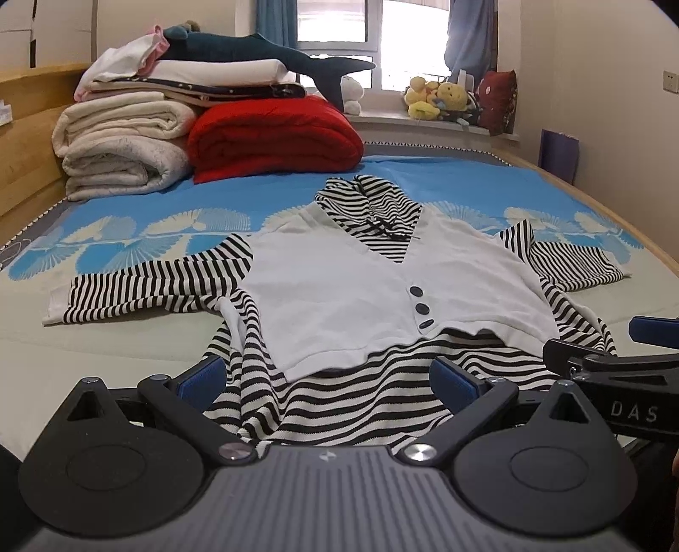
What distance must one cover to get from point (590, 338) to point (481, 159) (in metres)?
1.193

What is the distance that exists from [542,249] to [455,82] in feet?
5.253

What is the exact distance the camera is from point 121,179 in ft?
2.822

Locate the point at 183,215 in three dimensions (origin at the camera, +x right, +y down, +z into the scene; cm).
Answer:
(-37.4, -17.1, 72.2)

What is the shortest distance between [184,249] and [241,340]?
339 millimetres

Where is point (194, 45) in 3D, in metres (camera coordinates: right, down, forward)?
(-0.508, -0.880, 0.842)

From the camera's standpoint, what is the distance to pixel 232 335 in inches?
12.95

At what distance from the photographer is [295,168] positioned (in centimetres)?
97.2

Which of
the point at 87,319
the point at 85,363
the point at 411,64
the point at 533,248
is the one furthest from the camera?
the point at 411,64

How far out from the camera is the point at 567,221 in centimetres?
72.0

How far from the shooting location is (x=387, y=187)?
739 mm

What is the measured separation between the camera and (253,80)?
866mm

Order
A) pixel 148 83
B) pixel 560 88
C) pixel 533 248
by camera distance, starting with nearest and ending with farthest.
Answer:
pixel 533 248 → pixel 148 83 → pixel 560 88

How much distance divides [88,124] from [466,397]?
1.293 metres

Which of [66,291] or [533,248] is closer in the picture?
[66,291]

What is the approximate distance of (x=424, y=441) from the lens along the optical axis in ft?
0.210

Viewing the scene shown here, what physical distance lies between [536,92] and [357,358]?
1742 mm

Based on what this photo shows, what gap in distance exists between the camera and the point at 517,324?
1.186ft

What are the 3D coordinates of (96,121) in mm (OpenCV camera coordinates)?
(-834, -573, 777)

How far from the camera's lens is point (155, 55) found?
2.576 ft

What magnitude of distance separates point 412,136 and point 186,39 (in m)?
1.104

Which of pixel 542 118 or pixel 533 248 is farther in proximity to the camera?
pixel 542 118

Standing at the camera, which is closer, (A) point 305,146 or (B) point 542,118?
(A) point 305,146
